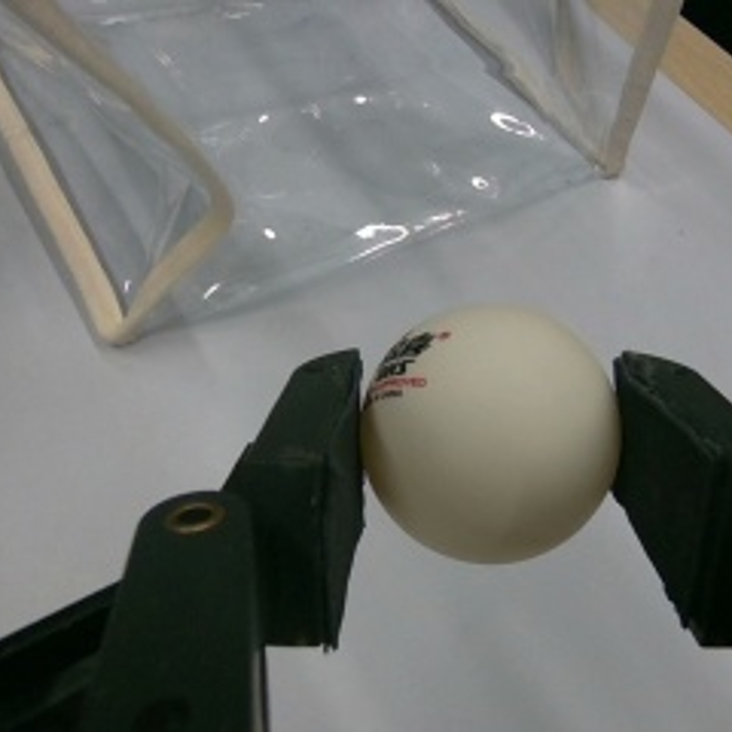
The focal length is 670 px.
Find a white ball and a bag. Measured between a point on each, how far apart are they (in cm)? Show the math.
White ball: pixel (492, 419), depth ≈ 7.2 cm
Bag: pixel (245, 141), depth ≈ 30.6 cm
Gap across the image ≈ 14.4 cm
Depth gap = 30.6 − 7.2 = 23.4 cm
Total distance = √(gap across the image² + depth gap²) = √(14.4² + 23.4²) = 27.5 cm
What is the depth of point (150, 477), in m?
0.214
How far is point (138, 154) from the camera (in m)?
0.292
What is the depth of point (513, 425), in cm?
7.2
